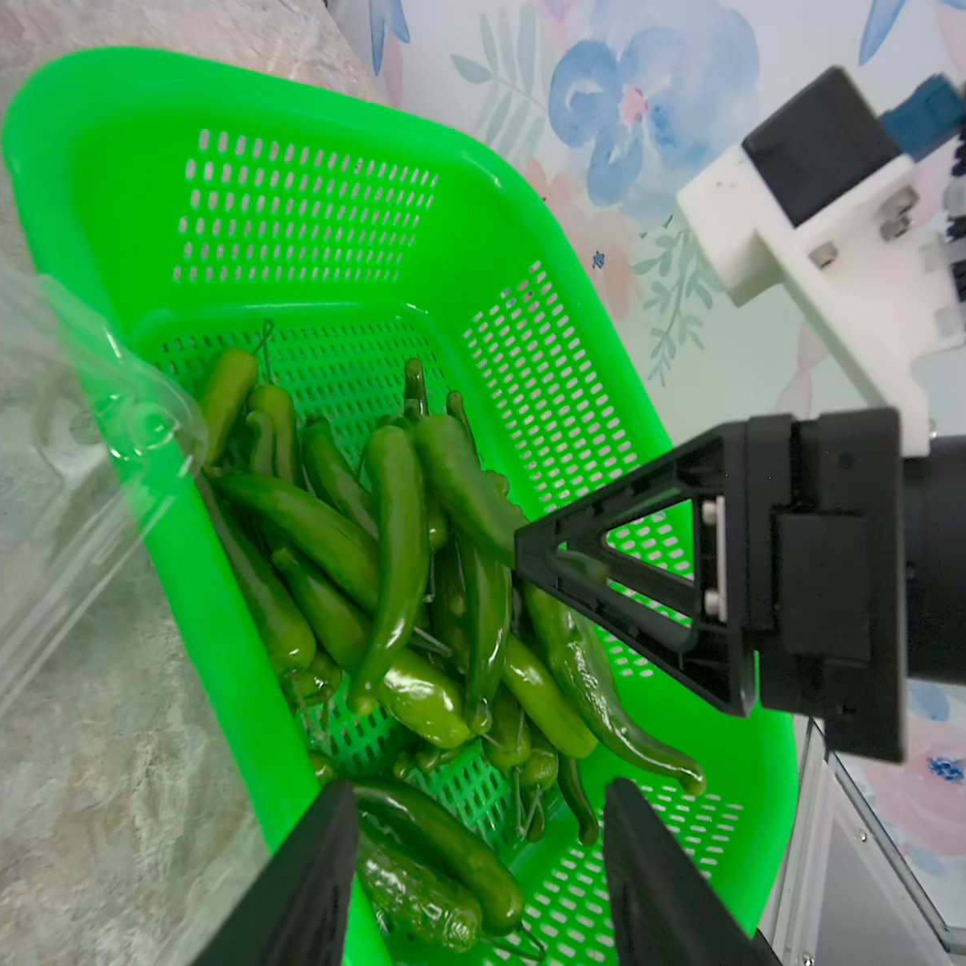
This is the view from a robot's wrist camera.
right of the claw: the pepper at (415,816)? no
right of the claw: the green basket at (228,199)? no
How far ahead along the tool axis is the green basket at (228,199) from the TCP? about 20.2 cm
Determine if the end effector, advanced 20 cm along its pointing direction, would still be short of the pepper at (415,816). no
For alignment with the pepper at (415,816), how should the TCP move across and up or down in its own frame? 2.7 cm to the left, then 12.1 cm down
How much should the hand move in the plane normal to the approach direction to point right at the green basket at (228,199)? 11.0 cm to the left, then 8.8 cm up
